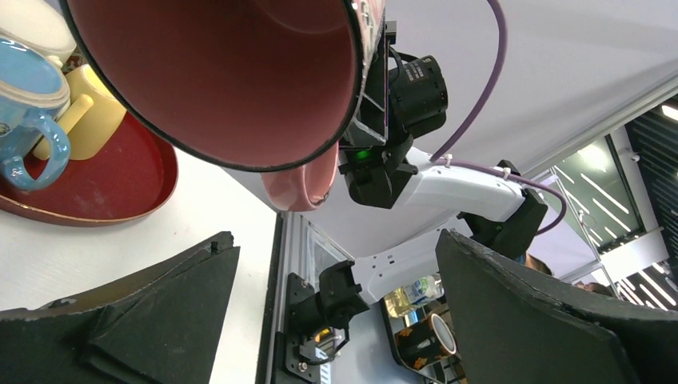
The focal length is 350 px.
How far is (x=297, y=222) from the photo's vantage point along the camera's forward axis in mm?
813

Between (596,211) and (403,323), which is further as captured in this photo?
(596,211)

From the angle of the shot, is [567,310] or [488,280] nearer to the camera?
[567,310]

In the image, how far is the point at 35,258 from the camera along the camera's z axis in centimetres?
34.1

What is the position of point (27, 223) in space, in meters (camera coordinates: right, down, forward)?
(-0.327, 0.030, 0.354)

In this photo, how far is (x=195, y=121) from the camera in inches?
5.00

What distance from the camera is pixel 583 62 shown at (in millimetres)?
709

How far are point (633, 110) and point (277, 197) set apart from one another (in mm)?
906

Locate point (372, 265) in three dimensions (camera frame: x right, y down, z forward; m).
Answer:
(0.045, 0.115, 0.564)

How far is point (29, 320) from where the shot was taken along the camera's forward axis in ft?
0.162

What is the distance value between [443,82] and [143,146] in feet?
1.547

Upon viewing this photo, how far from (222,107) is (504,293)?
11.7cm

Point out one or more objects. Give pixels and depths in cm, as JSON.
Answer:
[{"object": "blue mug", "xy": [27, 96], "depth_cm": 29.9}, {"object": "yellow mug", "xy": [83, 112], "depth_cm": 38.2}]

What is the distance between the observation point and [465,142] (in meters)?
0.792

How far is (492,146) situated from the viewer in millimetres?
801

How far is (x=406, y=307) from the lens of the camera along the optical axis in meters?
0.889

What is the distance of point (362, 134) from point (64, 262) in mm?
350

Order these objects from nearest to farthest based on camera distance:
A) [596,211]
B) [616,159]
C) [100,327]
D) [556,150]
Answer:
[100,327] < [556,150] < [616,159] < [596,211]
